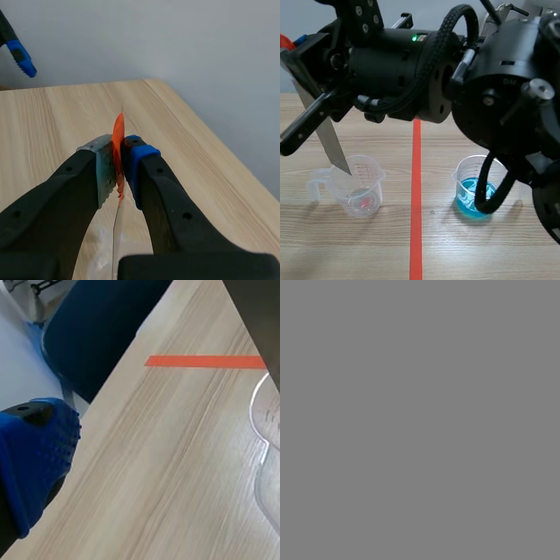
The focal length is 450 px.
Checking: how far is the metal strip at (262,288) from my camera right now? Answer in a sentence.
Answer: The metal strip at (262,288) has a depth from the camera of 0.8 feet.
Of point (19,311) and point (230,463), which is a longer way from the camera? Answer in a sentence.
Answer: Between point (230,463) and point (19,311), the one that lies farther from the camera is point (19,311).
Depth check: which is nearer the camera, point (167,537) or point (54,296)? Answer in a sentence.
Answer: In this photo, of point (167,537) and point (54,296), the one closer to the camera is point (167,537).
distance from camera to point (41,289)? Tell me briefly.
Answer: The camera sees point (41,289) at a depth of 8.7 feet.
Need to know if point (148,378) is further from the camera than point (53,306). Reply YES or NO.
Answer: NO
